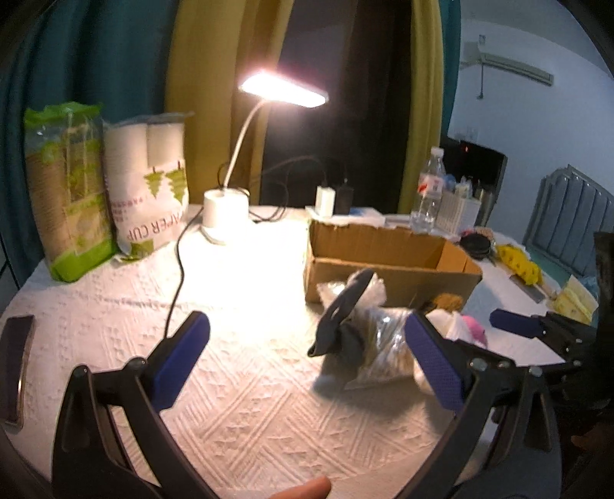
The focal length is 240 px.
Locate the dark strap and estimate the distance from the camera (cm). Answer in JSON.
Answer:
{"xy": [342, 311], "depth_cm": 21.5}

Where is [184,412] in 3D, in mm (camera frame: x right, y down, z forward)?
(-100, 137, 141)

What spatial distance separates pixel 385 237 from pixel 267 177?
63.7 cm

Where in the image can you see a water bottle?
(428,192)

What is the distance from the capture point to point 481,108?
143.9 centimetres

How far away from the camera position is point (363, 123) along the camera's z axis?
3.268ft

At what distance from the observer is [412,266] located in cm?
40.2

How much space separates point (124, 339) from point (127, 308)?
51mm

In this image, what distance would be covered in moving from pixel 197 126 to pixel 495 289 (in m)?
0.741

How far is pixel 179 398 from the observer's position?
15.2 cm

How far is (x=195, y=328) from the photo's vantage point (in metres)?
0.093

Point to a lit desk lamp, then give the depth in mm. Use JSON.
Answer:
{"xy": [226, 211], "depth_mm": 413}

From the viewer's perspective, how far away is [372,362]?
0.183 m

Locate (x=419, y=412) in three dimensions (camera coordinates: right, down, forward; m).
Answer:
(0.110, 0.158, 0.164)

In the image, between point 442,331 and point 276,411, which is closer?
point 276,411

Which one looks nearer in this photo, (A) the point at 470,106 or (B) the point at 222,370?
(B) the point at 222,370

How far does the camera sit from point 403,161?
3.468ft

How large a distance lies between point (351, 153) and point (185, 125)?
2.549 feet

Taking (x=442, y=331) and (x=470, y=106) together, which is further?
(x=470, y=106)

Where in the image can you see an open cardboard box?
(388,265)

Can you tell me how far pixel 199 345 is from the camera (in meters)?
0.096
